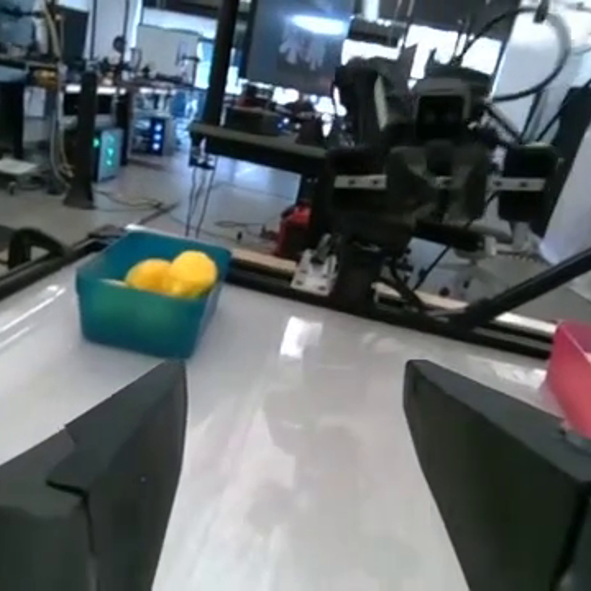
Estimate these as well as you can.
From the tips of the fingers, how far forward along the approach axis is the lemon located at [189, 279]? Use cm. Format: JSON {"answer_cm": 39.0}
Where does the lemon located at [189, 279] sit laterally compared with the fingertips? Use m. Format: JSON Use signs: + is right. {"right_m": -0.067}
